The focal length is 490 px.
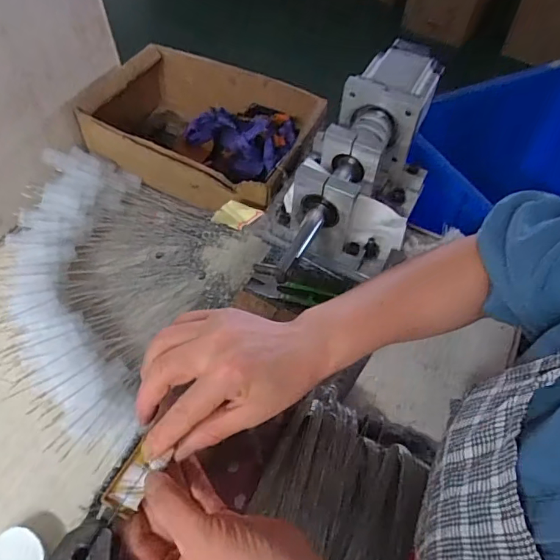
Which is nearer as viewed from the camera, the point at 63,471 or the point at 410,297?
the point at 410,297

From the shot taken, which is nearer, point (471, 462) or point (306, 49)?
point (471, 462)

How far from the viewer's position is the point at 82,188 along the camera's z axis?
0.580 meters

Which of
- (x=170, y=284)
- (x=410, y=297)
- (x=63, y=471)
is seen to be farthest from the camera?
(x=170, y=284)

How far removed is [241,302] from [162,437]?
0.225 meters

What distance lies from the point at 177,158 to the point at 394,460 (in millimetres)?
408

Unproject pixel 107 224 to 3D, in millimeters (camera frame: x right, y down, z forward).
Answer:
(-209, -67, 587)

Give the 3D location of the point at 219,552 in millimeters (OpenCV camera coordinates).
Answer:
(-35, 155, 277)

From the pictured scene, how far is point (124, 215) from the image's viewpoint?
0.603 m

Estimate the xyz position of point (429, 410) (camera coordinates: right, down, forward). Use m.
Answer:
(0.156, 0.137, 0.512)

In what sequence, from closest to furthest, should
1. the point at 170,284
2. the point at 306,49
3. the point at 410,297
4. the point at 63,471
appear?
the point at 410,297
the point at 63,471
the point at 170,284
the point at 306,49

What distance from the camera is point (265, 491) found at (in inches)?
16.31

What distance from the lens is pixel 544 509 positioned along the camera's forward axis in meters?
0.246

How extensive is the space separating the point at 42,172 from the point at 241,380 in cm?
46.3

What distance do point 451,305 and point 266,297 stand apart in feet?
0.663

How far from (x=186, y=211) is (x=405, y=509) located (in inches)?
16.45

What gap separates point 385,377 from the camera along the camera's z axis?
1.720ft

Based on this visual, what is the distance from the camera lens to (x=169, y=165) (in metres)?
0.588

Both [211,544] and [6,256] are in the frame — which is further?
[6,256]

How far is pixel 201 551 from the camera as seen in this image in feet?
0.913

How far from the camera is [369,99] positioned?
21.06 inches

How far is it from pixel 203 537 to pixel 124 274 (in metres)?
0.352

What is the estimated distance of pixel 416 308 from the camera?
381 millimetres
